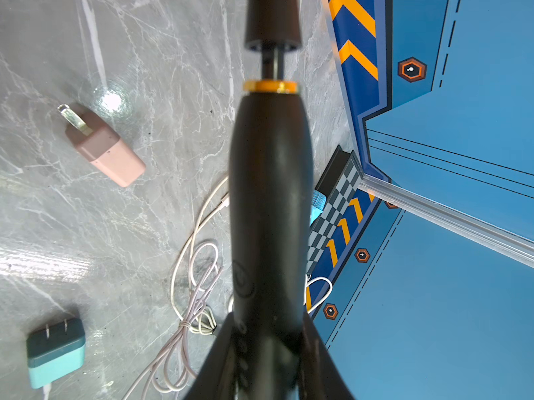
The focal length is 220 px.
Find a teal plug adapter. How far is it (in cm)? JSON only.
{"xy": [56, 343], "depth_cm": 21.5}
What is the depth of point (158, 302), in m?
0.317
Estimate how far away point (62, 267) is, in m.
0.213
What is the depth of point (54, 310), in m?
0.224
